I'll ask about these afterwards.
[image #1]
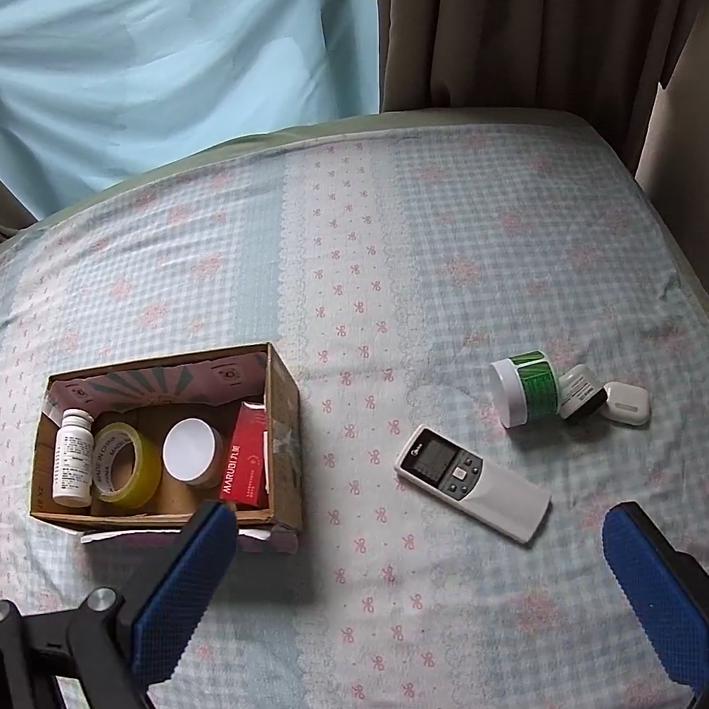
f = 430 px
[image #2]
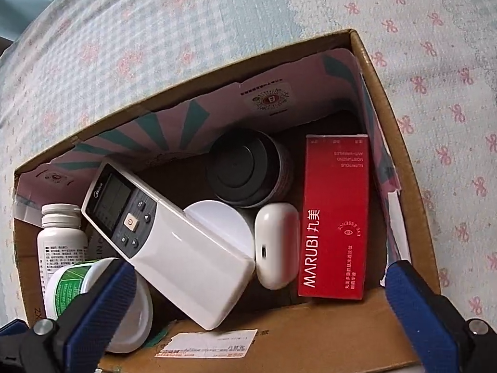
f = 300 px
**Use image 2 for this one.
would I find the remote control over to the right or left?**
left

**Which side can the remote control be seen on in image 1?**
right

